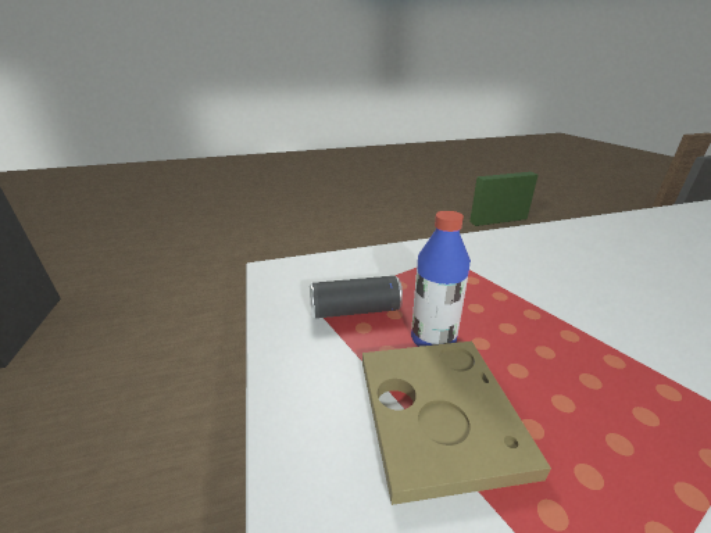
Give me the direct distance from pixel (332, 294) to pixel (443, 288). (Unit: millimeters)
162mm

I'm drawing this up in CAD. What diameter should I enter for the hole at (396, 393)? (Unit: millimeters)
42mm

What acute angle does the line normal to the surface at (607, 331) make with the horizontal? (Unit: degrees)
90 deg

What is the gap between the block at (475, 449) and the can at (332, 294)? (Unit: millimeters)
84mm

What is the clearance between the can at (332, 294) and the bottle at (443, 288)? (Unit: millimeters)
29mm

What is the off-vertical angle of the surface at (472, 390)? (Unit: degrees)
90 deg

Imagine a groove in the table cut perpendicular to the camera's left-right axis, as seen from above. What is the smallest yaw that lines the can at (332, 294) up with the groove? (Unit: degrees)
82 deg

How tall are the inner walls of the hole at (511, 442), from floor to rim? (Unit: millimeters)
6mm

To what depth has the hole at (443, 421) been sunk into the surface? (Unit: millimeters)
5mm

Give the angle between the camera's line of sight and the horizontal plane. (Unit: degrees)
30 deg

